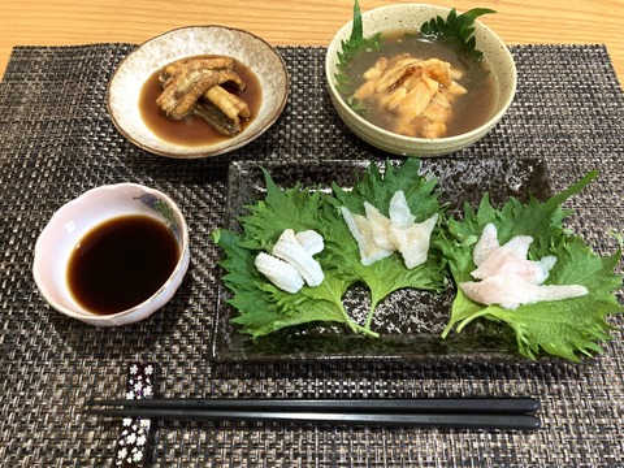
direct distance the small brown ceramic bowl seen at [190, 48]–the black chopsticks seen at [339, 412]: 27.3 centimeters
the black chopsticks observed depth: 34.2 centimeters
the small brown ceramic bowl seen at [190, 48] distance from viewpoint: 47.5 centimeters
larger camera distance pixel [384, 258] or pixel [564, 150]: pixel [564, 150]
